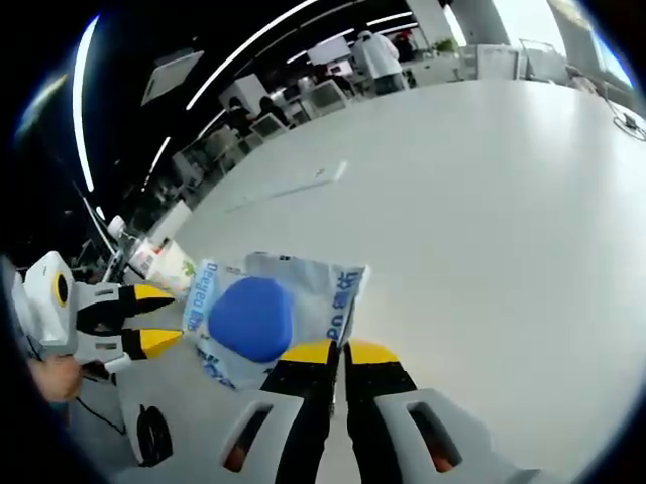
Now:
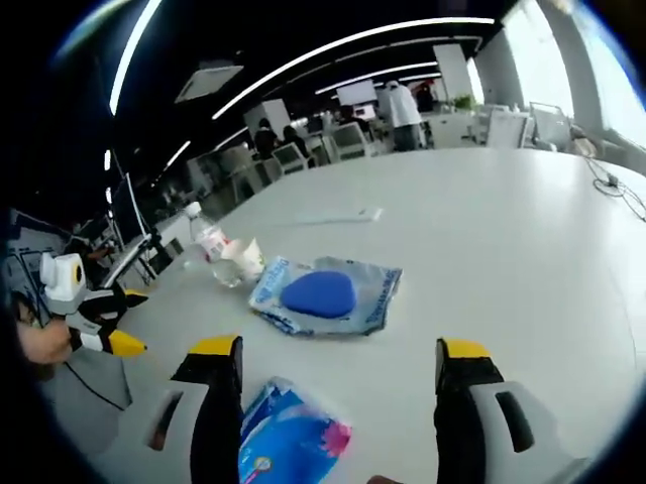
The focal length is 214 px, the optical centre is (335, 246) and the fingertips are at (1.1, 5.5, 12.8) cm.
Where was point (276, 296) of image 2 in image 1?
[205, 321]
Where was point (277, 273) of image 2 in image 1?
[205, 286]
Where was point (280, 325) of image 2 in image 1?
[206, 366]
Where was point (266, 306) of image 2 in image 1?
[197, 335]
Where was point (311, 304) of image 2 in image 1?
[235, 335]
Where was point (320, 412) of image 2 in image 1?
out of view
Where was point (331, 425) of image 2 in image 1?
out of view
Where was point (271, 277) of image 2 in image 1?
[198, 293]
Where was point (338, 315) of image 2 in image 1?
[266, 356]
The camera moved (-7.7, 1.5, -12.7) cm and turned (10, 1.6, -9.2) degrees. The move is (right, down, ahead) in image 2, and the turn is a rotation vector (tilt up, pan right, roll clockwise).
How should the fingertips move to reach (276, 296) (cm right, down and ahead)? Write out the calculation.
Same point in image 1: (205, 321)
Lens distortion: too large to triangulate
Estimated depth ~ 30.7 cm
Right of the camera ~ -8.9 cm
Down from the camera ~ 7.6 cm
Offset = (right, down, depth) - fingertips = (-8.9, 7.6, 30.7) - (1.1, 5.5, 12.8) = (-10.0, 2.1, 17.9) cm
Between the fingers? no
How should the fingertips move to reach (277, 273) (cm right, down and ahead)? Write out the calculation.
Same point in image 1: (205, 286)
Lens distortion: too large to triangulate
Estimated depth ~ 33.5 cm
Right of the camera ~ -9.4 cm
Down from the camera ~ 4.4 cm
Offset = (right, down, depth) - fingertips = (-9.4, 4.4, 33.5) - (1.1, 5.5, 12.8) = (-10.5, -1.1, 20.7) cm
Between the fingers? no
